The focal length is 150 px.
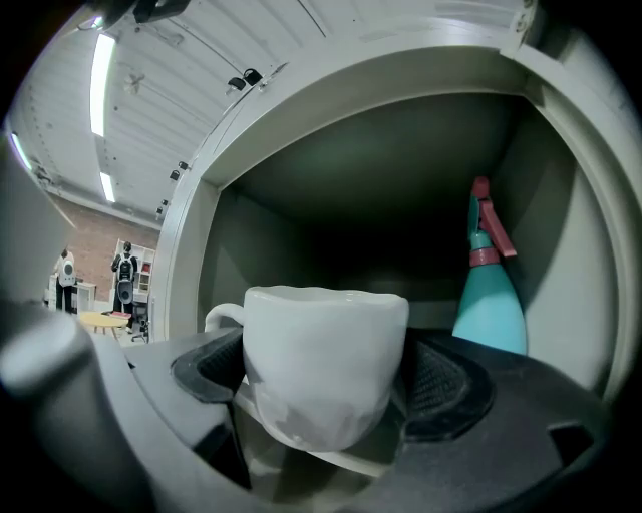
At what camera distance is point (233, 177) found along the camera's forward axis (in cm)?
11.8

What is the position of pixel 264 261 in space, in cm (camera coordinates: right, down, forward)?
(-8.9, 0.9, 22.3)

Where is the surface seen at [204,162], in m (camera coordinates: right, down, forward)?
(-0.153, -0.120, 0.148)

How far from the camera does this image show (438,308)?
0.993 feet

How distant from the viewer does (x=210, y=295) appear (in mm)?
148

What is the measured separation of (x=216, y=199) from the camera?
0.434 feet

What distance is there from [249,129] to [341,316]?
0.127 meters

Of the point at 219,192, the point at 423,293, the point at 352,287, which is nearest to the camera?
the point at 219,192

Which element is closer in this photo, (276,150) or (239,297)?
(276,150)

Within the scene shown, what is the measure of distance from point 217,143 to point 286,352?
23.2 cm

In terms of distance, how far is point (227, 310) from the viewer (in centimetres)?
8.2

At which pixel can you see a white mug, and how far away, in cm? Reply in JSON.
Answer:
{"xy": [321, 361], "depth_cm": 5.3}

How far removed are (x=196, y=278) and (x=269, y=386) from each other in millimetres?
114

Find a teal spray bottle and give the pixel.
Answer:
[491, 295]

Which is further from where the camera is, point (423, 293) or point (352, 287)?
point (352, 287)

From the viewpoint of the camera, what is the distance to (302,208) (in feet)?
0.743

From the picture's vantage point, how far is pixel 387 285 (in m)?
0.378

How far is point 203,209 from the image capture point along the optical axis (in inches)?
4.85

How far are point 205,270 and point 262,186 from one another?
0.121m
